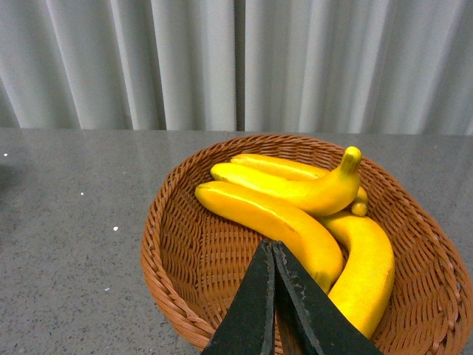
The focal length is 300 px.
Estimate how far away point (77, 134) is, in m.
0.642
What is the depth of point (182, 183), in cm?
34.5
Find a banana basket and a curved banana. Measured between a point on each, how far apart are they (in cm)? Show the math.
Banana basket: at (196, 253), depth ≈ 30.4 cm
Curved banana: at (360, 292), depth ≈ 21.9 cm
Difference across the image ≈ 13.5 cm
Depth difference = 30.4 - 21.9 = 8.5 cm
Total distance = √(difference across the image² + depth difference²) = √(13.5² + 8.5²) = 16.0 cm
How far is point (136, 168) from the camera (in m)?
0.495
